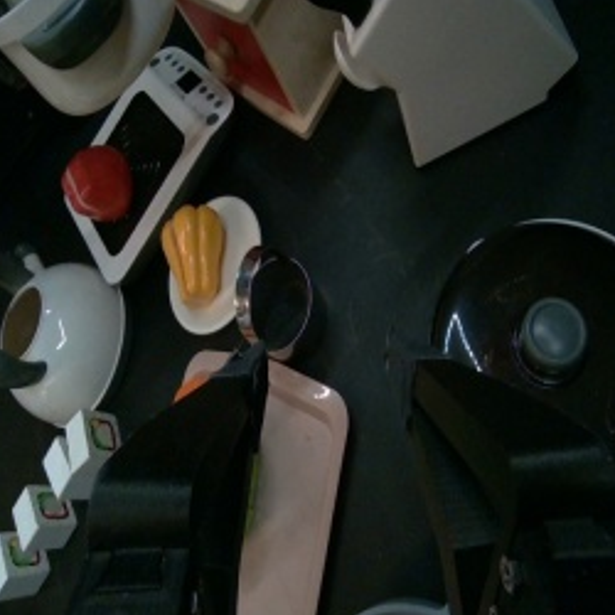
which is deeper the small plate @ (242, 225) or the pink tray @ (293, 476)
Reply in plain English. Given the small plate @ (242, 225) and the pink tray @ (293, 476), the farther one from the lens is the small plate.
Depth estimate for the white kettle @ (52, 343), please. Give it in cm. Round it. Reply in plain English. The white kettle @ (52, 343) has a depth from the camera of 34 cm.
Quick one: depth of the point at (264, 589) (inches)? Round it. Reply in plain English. The range from the camera to the point at (264, 589) is 11 in.
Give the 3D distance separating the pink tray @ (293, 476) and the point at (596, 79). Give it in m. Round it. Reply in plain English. The straight-line distance between the pink tray @ (293, 476) and the point at (596, 79) is 0.29 m.
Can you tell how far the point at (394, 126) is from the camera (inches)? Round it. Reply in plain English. Relative to the camera, the point at (394, 126) sits at a depth of 12 in.
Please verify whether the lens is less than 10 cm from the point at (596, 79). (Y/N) N
